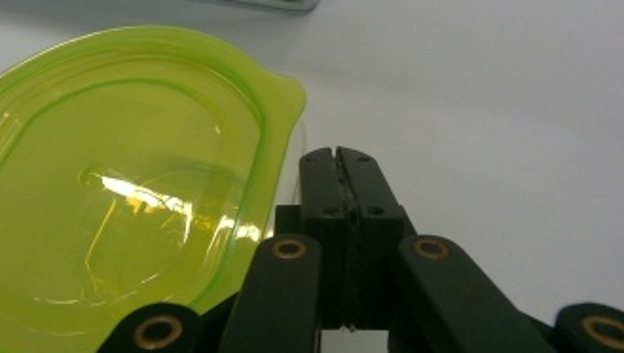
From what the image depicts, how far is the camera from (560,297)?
13.8 cm

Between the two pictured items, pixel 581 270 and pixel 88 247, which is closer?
pixel 581 270

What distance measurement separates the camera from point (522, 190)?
0.157m

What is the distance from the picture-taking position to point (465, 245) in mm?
149

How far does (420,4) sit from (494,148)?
87mm

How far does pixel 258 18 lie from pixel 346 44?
0.168 feet

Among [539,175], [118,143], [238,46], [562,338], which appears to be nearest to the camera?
[562,338]

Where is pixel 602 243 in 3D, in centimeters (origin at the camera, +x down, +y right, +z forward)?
(2.3, 10.0, 14.6)

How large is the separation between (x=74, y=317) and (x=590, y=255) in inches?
7.12

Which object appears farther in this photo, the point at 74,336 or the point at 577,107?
the point at 577,107

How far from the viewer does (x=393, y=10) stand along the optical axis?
0.675 feet

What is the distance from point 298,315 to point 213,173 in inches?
4.88

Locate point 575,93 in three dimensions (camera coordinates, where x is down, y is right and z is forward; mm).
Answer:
(-34, 109, 172)

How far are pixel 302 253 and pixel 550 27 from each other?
181 mm

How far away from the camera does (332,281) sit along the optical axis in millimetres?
82

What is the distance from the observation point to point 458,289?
0.063 meters

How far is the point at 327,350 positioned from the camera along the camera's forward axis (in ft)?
0.472

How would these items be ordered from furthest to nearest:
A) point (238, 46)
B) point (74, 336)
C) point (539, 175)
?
point (238, 46), point (539, 175), point (74, 336)

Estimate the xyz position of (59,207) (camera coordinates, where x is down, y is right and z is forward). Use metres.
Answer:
(0.014, -0.109, 0.175)

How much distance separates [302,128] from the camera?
7.10 inches

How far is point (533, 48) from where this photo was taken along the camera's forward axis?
0.185 metres

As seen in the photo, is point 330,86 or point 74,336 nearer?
point 74,336

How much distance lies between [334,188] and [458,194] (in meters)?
0.085
